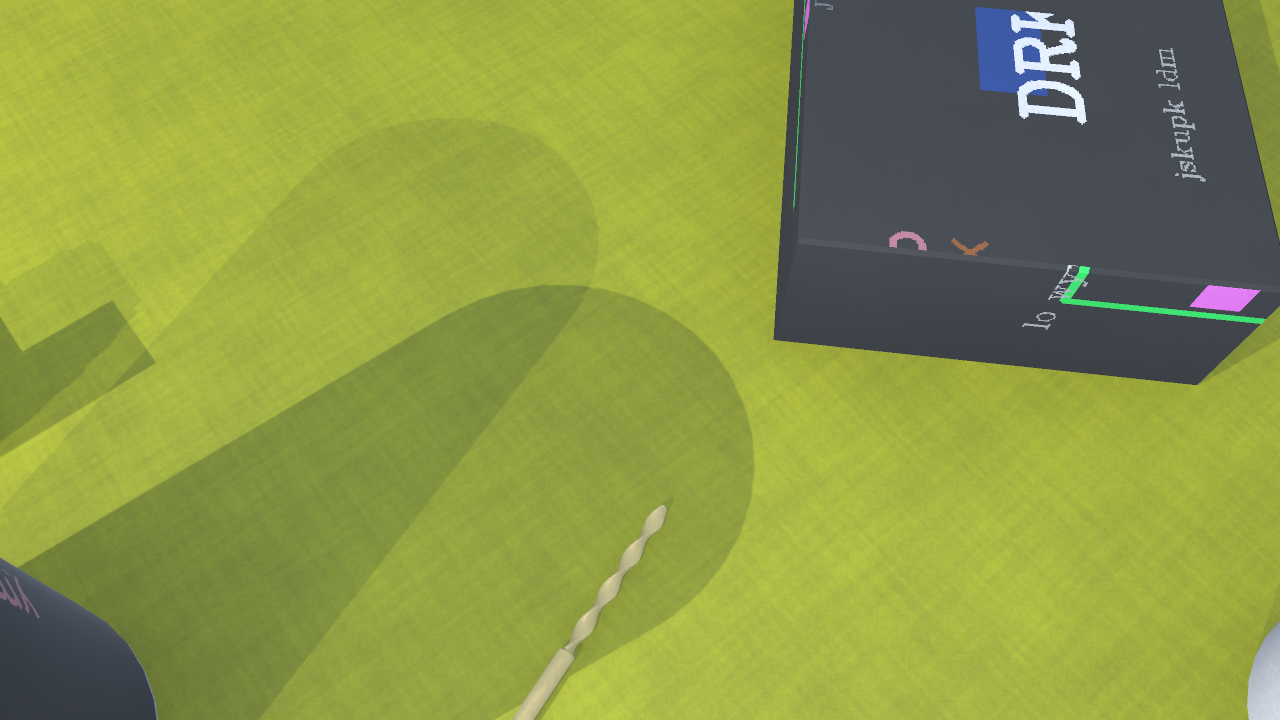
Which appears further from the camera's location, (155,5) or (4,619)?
(155,5)

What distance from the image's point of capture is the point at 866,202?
0.19 meters

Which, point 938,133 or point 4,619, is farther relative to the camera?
point 938,133

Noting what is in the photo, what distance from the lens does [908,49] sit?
20.8cm

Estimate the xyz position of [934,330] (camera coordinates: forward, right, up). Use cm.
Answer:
(20.4, 5.9, 0.6)

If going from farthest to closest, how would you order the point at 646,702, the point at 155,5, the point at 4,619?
1. the point at 155,5
2. the point at 646,702
3. the point at 4,619

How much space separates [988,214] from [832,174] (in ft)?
0.10

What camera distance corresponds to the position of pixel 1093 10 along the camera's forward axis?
21.4cm

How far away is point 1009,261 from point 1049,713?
8.0 cm

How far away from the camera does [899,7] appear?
0.701ft

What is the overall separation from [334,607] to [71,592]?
0.05m

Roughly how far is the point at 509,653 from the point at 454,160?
0.380ft

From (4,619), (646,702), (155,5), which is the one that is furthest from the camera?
(155,5)

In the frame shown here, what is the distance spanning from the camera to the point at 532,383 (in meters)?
0.21

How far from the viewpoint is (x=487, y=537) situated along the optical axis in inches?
7.61

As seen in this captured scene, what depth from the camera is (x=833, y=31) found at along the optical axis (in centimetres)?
21.0

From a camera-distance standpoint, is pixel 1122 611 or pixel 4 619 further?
pixel 1122 611

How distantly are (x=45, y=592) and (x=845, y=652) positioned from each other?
0.13m

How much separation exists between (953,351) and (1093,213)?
39 millimetres

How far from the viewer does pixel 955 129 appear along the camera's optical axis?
19.7 cm

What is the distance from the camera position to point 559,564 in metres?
0.19

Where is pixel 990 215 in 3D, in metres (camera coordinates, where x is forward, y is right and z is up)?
(0.187, 0.065, 0.027)

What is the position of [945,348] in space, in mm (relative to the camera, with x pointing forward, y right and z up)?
(209, 63, 2)
